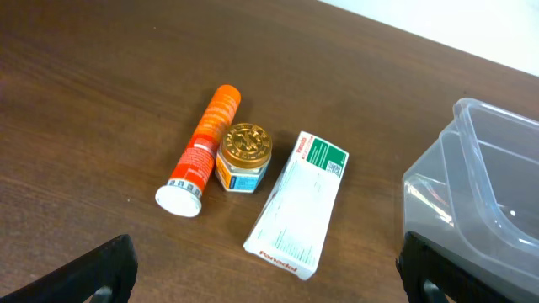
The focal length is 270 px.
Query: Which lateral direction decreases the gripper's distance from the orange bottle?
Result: left
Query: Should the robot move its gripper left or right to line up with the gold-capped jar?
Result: left
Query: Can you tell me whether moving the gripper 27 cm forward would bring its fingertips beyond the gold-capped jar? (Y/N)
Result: Y
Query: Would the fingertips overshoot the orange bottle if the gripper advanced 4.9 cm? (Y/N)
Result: N
